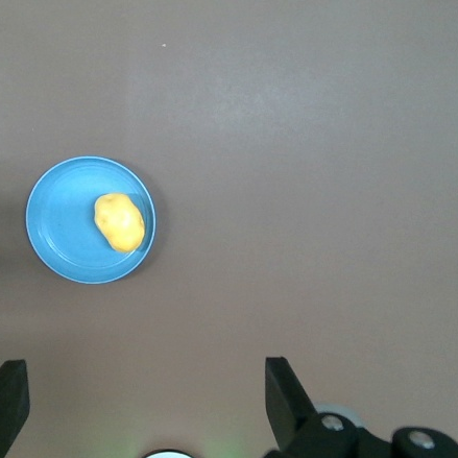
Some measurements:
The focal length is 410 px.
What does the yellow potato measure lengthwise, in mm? My estimate is 92 mm.
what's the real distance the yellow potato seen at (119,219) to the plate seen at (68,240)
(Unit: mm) Best guess: 108 mm.
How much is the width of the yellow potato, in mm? 62 mm, roughly.
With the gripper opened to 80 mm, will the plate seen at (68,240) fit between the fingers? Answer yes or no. no
